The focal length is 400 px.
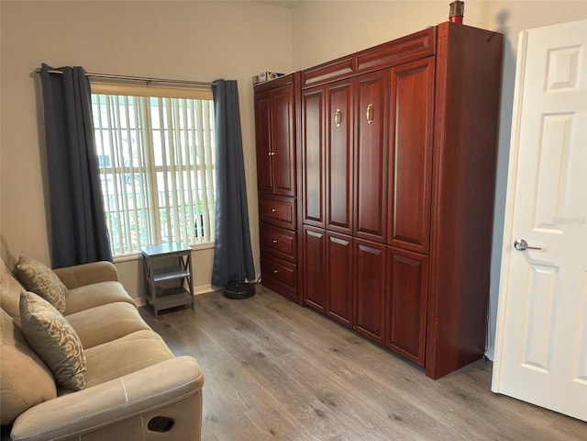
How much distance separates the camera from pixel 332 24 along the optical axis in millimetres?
3684

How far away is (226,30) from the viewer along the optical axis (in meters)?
3.87

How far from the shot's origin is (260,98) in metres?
3.92

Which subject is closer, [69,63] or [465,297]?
[465,297]

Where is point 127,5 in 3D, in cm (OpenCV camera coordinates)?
(-139, -180, 338)

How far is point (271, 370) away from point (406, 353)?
2.94 feet

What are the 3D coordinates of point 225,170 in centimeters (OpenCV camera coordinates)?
(-66, -49, 389)

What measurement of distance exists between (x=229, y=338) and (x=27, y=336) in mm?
1668

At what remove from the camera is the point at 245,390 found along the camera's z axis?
240 centimetres

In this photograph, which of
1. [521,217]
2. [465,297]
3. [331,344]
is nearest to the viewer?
[521,217]

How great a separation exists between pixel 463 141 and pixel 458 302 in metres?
0.98

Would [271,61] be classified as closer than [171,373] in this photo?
No

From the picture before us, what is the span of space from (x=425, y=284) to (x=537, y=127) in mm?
1045

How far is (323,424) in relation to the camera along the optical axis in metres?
2.09

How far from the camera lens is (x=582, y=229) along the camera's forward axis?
1933mm

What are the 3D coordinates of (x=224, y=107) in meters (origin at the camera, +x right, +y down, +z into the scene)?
(-0.66, -1.08, 3.82)

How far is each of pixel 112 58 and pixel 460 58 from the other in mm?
2749

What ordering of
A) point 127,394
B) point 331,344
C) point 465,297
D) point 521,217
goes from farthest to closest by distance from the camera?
point 331,344
point 465,297
point 521,217
point 127,394

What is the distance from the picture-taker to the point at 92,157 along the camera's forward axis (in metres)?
3.24

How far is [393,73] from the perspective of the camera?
8.09ft

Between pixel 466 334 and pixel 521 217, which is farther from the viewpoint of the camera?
pixel 466 334

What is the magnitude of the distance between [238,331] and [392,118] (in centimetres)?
198

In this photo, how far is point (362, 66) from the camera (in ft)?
8.78
